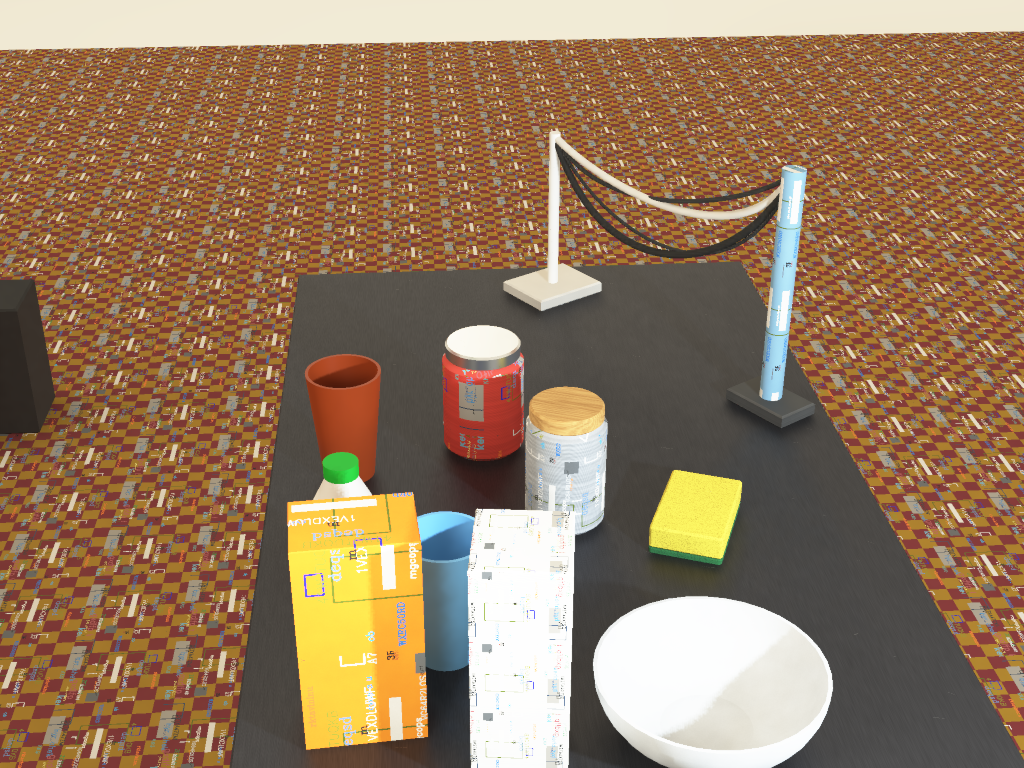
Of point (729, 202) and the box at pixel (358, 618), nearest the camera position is the box at pixel (358, 618).
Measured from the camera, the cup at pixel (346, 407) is 130 cm away.
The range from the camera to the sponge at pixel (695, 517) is 125 cm.
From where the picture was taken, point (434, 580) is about 105 cm away.
